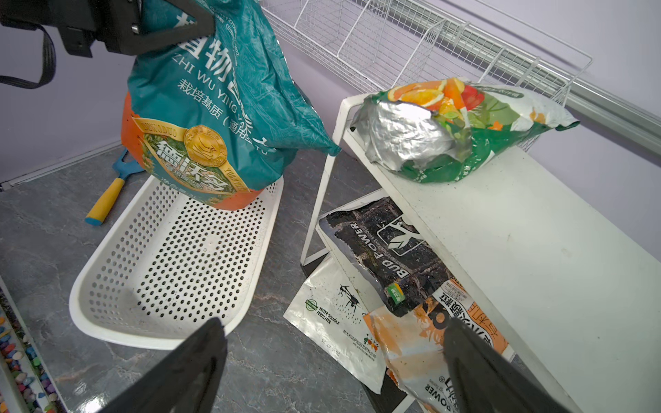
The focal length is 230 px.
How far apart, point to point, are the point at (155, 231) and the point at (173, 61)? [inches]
13.9
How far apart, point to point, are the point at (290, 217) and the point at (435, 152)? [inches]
17.3
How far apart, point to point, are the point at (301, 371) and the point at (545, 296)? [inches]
14.6
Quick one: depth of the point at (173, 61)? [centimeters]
21.8
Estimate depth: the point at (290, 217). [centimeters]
55.8
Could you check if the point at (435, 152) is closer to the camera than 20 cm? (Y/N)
Y
